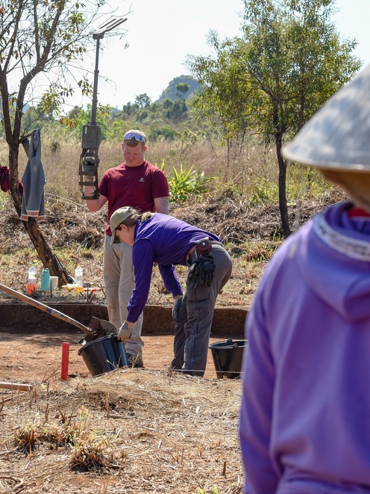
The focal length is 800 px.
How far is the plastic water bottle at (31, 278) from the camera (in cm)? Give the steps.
Edges: (32, 266), (31, 294)
Actual size across the view ≈ 38.8 cm
Apparent size = √((32 - 31)² + (294 - 266)²) = 28 px
Distance = focal length × actual size / apparent size = 800 × 38.8 / 28 = 1108.6 cm
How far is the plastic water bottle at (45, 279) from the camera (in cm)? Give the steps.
Edges: (45, 268), (45, 290)
Actual size across the view ≈ 31.1 cm
Apparent size = 290 - 268 = 22 px
Distance = focal length × actual size / apparent size = 800 × 31.1 / 22 = 1130.9 cm
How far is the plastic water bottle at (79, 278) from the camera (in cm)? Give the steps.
Edges: (78, 265), (79, 292)
Actual size across the view ≈ 37.9 cm
Apparent size = √((79 - 78)² + (292 - 265)²) = 27 px
Distance = focal length × actual size / apparent size = 800 × 37.9 / 27 = 1123.0 cm
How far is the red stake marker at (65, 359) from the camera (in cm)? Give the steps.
Edges: (66, 341), (64, 380)
Actual size across the view ≈ 31.0 cm
Apparent size = √((66 - 64)² + (380 - 341)²) = 39 px
Distance = focal length × actual size / apparent size = 800 × 31.0 / 39 = 635.9 cm
